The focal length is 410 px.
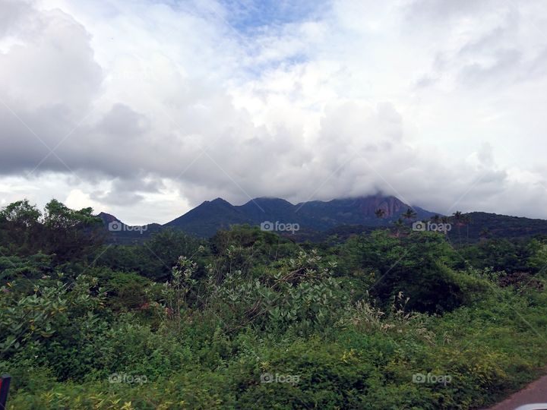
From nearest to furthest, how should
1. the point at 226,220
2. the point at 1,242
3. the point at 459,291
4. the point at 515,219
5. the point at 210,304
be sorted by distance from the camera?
the point at 210,304, the point at 459,291, the point at 1,242, the point at 226,220, the point at 515,219

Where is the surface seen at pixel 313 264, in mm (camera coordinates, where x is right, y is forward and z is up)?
(970, 10100, -1462)

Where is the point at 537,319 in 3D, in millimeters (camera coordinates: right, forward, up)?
(6018, 9539, -2613)

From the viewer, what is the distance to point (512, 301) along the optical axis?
11.3m

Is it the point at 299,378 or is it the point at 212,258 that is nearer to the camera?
the point at 299,378

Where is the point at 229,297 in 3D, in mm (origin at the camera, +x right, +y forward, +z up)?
(-864, 7975, -1792)

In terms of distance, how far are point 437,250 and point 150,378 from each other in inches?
352

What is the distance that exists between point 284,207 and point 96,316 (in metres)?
61.0

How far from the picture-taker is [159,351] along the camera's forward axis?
20.5 feet

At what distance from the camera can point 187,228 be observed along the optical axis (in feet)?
123

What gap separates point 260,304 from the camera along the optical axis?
7867 millimetres

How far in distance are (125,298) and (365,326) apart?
23.9ft

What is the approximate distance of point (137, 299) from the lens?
460 inches

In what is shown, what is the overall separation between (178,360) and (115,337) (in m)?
1.28

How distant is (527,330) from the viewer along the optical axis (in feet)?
28.8

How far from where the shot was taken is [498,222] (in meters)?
53.2

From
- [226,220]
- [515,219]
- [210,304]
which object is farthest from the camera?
[515,219]

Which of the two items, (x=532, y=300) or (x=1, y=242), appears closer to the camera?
(x=532, y=300)

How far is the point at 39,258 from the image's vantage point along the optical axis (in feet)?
47.8

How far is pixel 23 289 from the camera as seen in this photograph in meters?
9.48

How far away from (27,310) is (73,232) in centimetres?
1193

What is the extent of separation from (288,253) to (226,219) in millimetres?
23558
